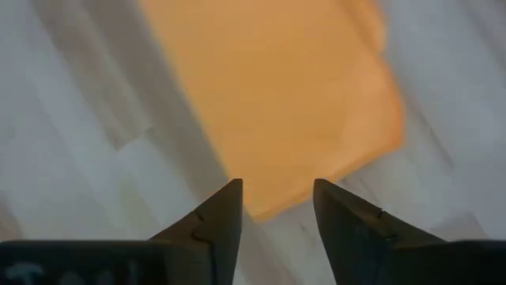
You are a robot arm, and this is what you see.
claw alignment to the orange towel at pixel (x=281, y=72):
Right by 0.4 inches, up by 1.5 inches
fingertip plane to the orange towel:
4.5 inches
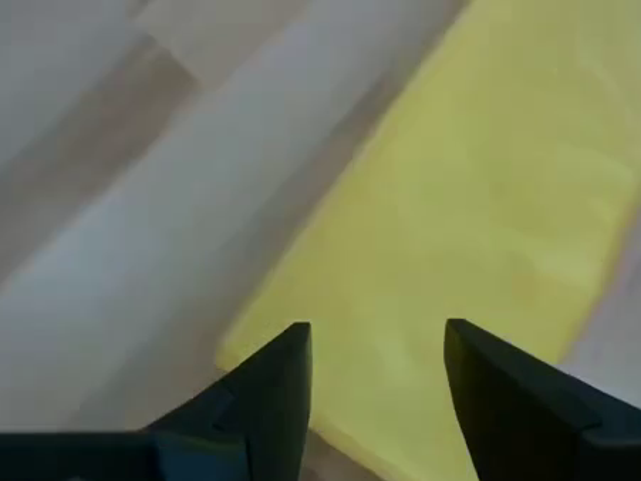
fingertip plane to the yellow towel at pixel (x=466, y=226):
4.4 inches
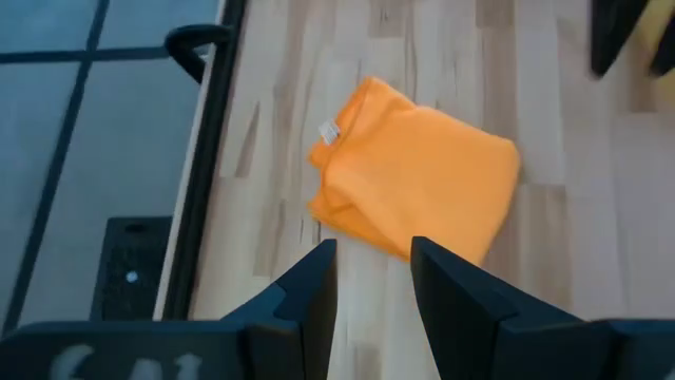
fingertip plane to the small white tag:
11.8 inches
